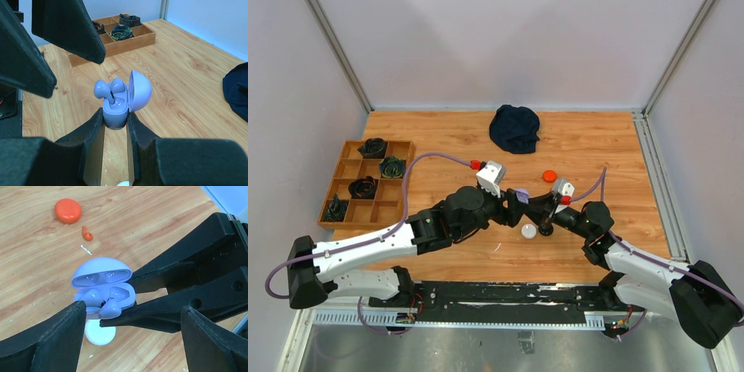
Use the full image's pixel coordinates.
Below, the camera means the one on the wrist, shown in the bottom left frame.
Q: How far do I shift left or right to line up with the loose orange earbud at (87,233)? Reply in plain English.
A: Best guess: 0.089m to the left.
Q: how far do the fingers have to go forward to get to the orange round case at (67,210)
Reply in plain English.
A: Close to 0.285m.
Q: What is the depth gap between the gripper fingertips and the loose orange earbud at (87,233), along the approach direction only? Reply in plain English.
A: The loose orange earbud at (87,233): 0.258m.
Q: Should the end effector go left or right so it's aligned with the orange round case at (67,210)? Reply in plain English.
A: That's left.
